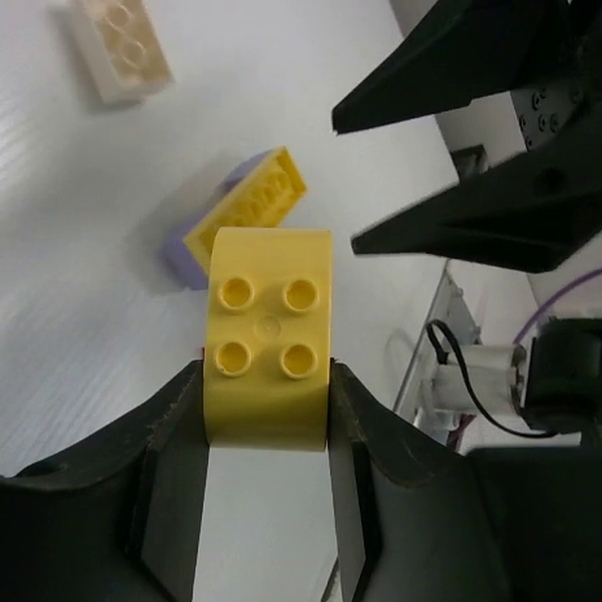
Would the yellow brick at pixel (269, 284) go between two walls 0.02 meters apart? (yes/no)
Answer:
no
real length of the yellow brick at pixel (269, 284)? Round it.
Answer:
0.06 meters
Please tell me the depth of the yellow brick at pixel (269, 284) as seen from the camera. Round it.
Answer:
0.13 meters
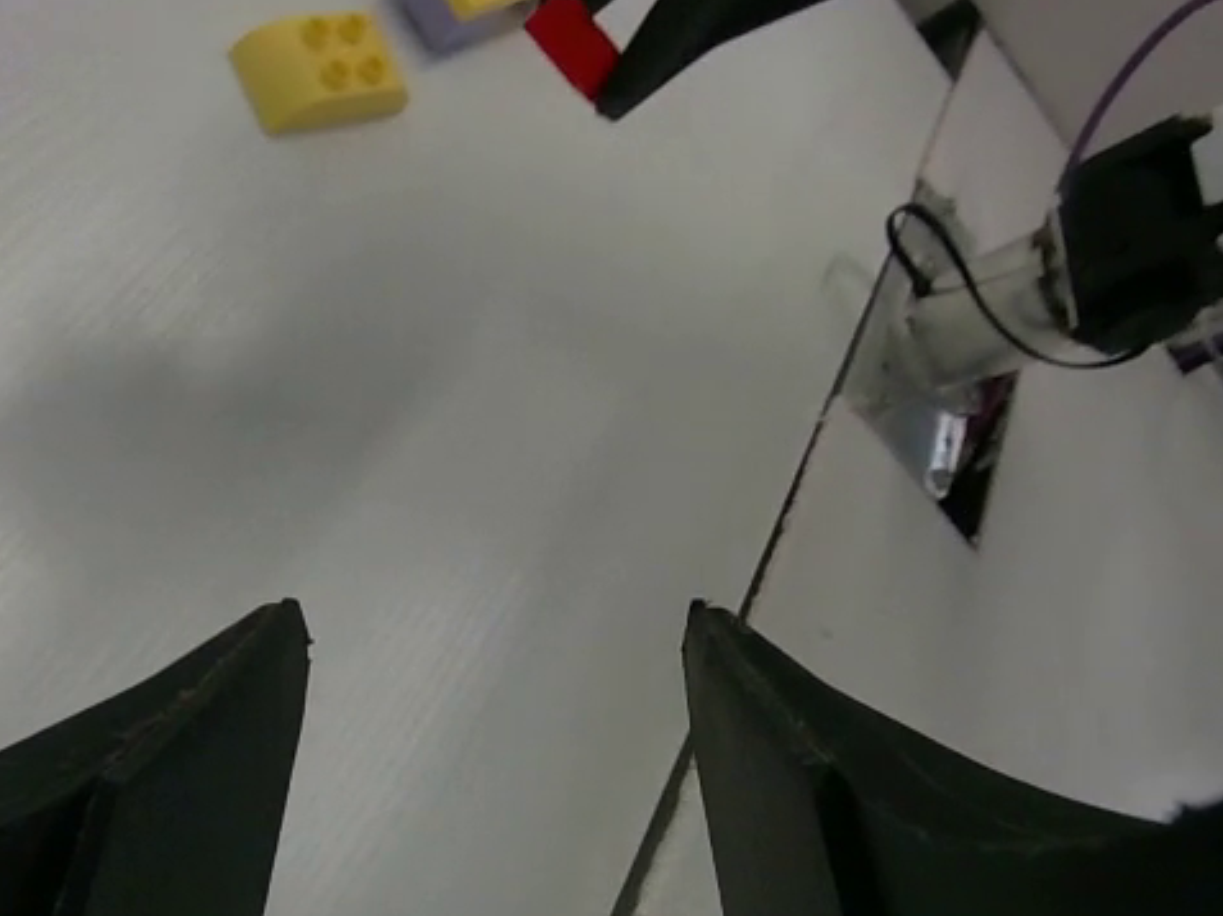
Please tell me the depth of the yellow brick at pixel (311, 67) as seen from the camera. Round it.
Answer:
0.35 meters
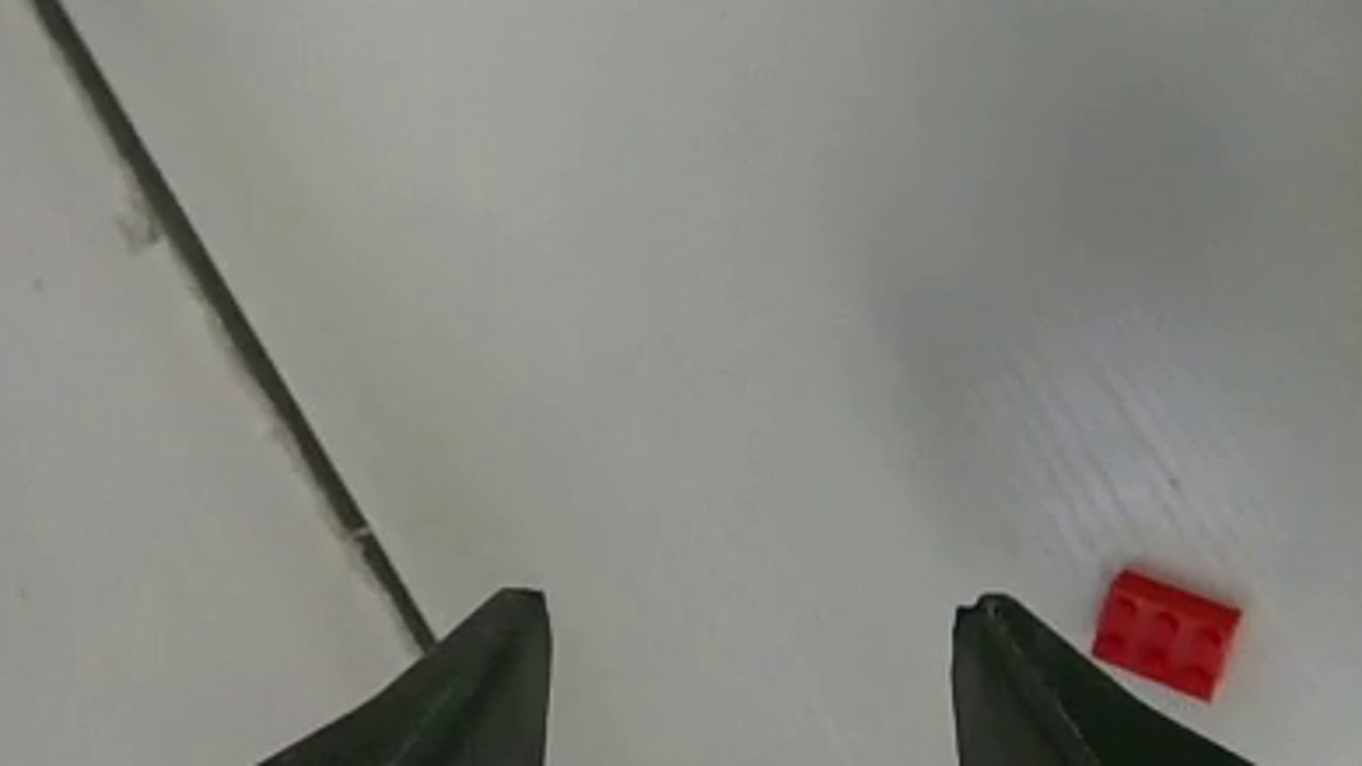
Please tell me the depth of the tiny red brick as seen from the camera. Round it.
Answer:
0.26 meters
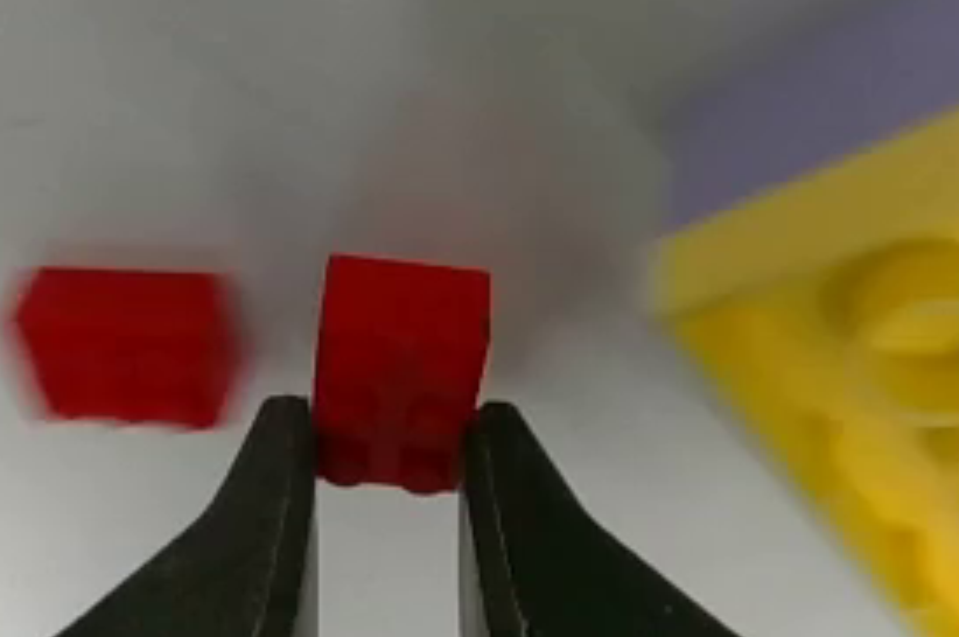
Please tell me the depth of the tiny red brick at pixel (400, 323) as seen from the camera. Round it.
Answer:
0.13 meters
